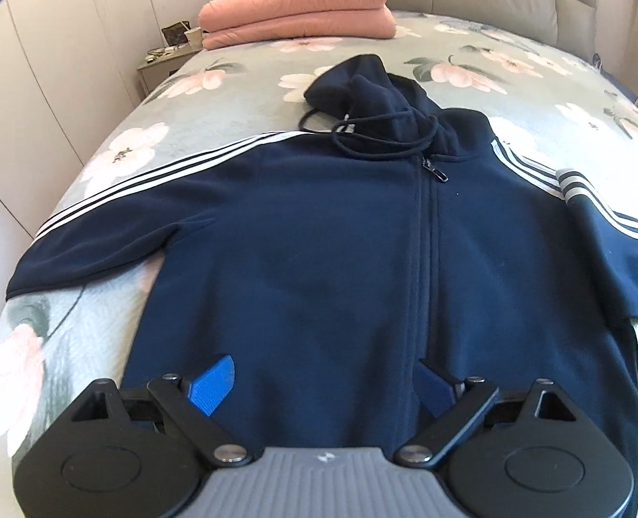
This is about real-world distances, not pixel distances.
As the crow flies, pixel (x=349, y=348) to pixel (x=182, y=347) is 139 mm.
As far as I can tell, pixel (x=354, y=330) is 243 mm from the camera.
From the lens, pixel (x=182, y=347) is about 240 mm away.
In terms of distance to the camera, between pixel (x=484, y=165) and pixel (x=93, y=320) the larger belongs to pixel (x=484, y=165).
